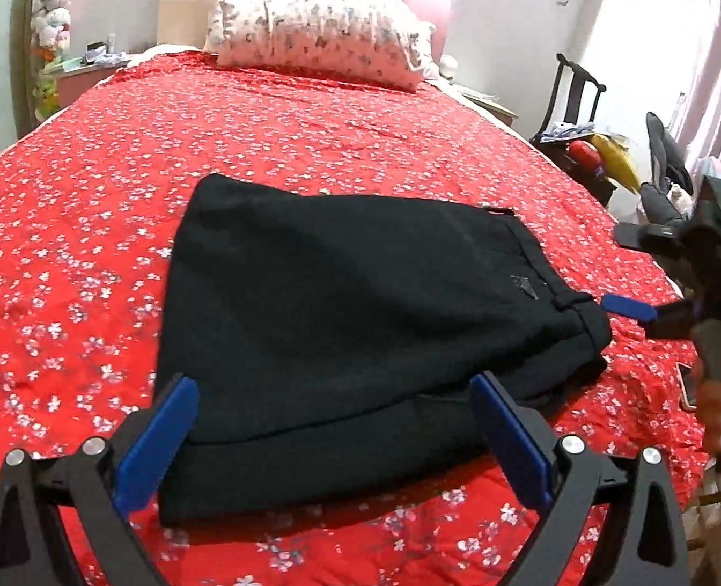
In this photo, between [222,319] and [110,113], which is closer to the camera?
[222,319]

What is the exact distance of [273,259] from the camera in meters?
0.187

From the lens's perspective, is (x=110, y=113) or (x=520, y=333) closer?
(x=520, y=333)

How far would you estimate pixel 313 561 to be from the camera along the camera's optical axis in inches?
4.05

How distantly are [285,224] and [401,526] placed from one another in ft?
0.599

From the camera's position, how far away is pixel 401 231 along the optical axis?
0.222 metres

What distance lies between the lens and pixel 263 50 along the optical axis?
30.63 inches

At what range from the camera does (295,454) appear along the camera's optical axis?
119 mm

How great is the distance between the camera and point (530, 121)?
6.213ft

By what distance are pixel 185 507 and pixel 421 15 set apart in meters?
1.991

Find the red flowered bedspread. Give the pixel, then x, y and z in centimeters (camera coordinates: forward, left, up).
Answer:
(67, 266), at (18.9, 23.6, 2.0)

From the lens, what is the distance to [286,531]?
0.359ft

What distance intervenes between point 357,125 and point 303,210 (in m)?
0.450

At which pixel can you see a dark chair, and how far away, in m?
[574,94], 1.412 m

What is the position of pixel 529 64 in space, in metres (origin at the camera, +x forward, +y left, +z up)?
(1.612, -1.184, 1.517)

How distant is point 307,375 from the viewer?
0.489 ft

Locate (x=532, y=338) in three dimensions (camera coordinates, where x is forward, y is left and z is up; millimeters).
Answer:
(181, -106, -28)

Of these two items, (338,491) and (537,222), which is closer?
(338,491)

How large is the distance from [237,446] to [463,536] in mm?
115

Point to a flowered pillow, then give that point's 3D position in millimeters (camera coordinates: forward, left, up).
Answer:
(319, 35), at (783, 107, 790)
